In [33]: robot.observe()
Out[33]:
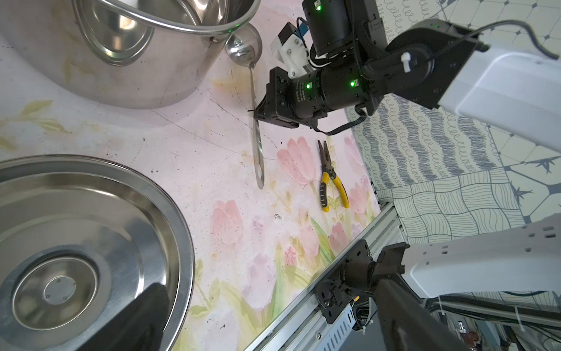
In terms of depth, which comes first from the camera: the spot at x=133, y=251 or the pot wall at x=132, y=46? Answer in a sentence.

That would be the pot wall at x=132, y=46.

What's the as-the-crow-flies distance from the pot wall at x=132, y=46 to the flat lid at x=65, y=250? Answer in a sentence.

My estimate is 20cm.

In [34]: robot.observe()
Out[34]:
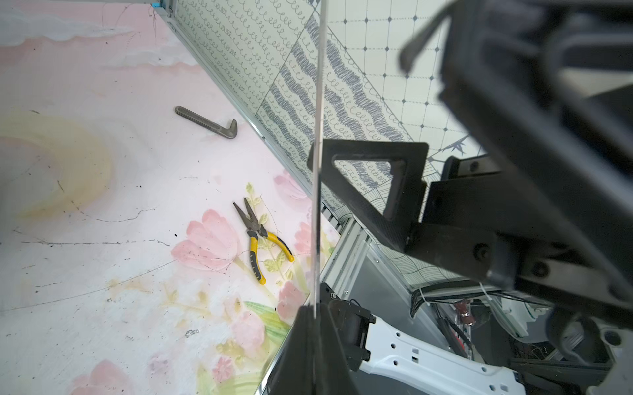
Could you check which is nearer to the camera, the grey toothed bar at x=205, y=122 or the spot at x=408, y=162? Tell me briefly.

the spot at x=408, y=162

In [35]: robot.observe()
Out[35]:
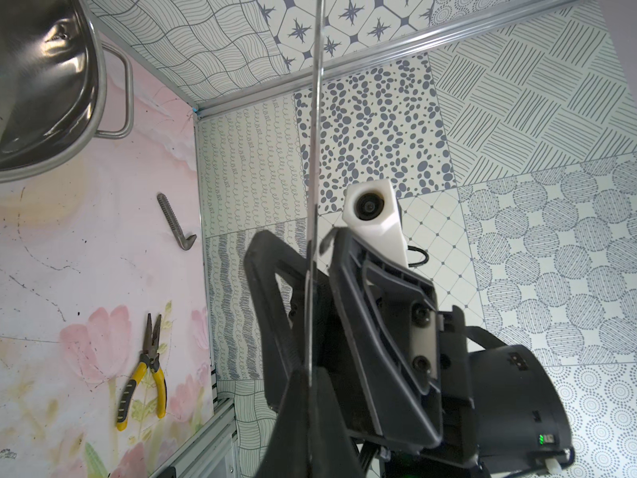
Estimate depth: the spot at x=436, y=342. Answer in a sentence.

The spot at x=436, y=342 sits about 13cm away.

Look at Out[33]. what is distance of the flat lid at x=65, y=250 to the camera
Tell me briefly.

22cm from the camera.

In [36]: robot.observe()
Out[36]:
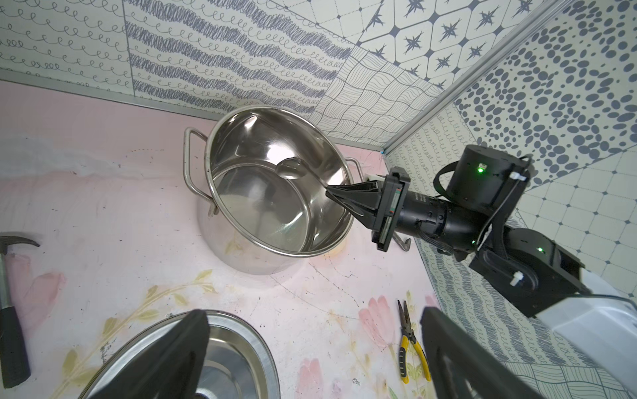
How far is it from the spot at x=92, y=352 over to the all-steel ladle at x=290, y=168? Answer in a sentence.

They're about 41cm apart.

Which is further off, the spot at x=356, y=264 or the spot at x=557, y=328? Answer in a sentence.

My answer is the spot at x=356, y=264.

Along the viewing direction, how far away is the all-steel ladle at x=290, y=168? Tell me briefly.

Estimated at 52cm.

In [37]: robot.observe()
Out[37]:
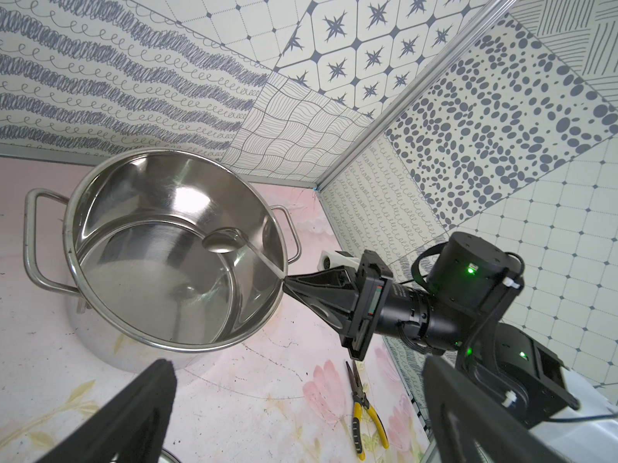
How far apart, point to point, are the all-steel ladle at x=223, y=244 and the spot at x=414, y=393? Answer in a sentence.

My estimate is 67cm.

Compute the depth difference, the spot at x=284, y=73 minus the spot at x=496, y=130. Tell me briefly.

Roughly -9cm.

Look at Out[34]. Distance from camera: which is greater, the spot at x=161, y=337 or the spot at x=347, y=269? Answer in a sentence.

That would be the spot at x=347, y=269.

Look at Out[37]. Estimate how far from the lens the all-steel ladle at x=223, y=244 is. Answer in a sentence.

It's about 42cm away.

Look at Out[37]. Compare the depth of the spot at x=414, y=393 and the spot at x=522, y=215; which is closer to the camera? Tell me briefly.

The spot at x=522, y=215, I think.

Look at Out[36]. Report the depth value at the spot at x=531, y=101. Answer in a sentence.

It's 56cm away.

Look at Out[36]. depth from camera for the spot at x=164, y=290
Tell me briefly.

36cm or so.

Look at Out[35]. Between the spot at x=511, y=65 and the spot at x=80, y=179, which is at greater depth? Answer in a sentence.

That would be the spot at x=511, y=65.

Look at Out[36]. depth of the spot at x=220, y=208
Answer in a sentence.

The camera is 28cm from the spot at x=220, y=208.

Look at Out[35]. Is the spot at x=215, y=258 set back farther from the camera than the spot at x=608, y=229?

yes

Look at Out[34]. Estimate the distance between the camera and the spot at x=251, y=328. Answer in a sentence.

It's about 38cm away.

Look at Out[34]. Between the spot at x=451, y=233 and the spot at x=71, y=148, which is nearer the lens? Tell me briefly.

The spot at x=451, y=233, by the look of it.

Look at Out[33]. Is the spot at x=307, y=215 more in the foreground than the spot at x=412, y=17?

yes

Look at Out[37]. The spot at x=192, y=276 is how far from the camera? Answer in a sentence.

The spot at x=192, y=276 sits about 46cm away.

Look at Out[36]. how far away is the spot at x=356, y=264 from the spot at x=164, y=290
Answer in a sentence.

It's about 41cm.

